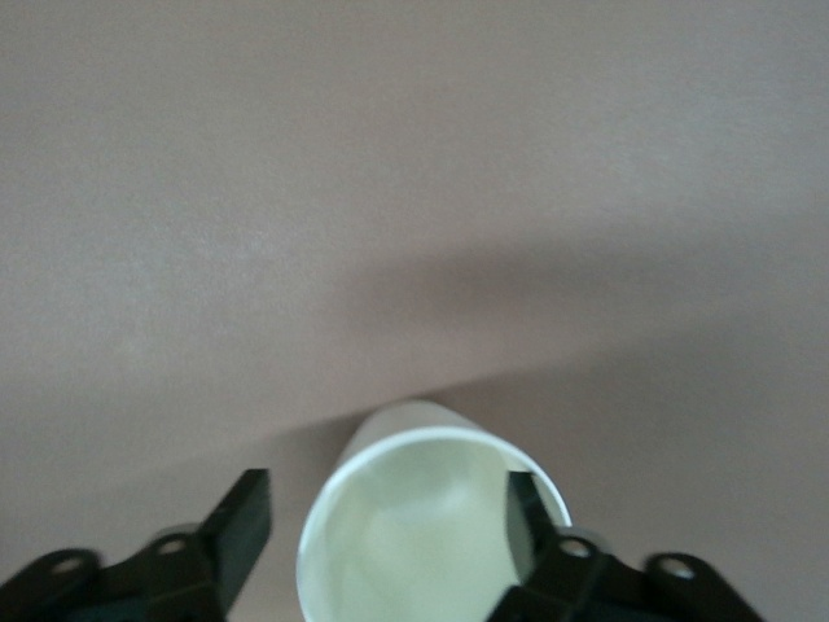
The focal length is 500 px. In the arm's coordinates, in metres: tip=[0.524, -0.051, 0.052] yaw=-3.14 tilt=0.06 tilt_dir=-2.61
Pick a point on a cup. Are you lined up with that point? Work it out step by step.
Cup: pixel (404, 543)
Spot straight below the gripper: (388, 457)
Error right in the image: about 0.006 m
Error up in the image: about -0.027 m
Image right, in the arm's axes = (cos(yaw), sin(yaw)) = (cos(-3.14), sin(-3.14)) = (-1.000, -0.002)
Image up, in the arm's axes = (-sin(yaw), cos(yaw)) = (0.002, -1.000)
Move = error right * image right + error up * image up = 0.006 * (-1.000, -0.002) + (-0.027) * (0.002, -1.000) = (-0.006, 0.027) m
Target = tip + move = (0.524, -0.051) + (-0.006, 0.027) = (0.518, -0.024) m
Distance to move = sqrt((-0.006)^2 + 0.027^2) = 0.028 m
Lined up (within 0.02 m)? 0.028 >= 0.02, so no
